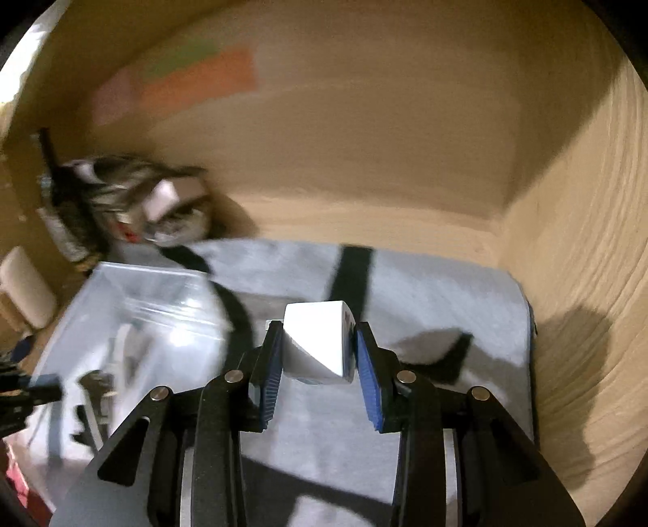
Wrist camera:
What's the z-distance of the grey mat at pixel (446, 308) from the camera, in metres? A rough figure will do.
approx. 0.22 metres

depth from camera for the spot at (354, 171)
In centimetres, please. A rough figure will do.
approx. 30 centimetres

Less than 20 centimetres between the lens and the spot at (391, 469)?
yes

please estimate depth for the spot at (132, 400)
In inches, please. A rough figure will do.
approx. 7 inches

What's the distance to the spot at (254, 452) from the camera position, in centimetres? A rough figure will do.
approx. 15 centimetres

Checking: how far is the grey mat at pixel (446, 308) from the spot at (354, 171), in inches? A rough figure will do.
approx. 8 inches

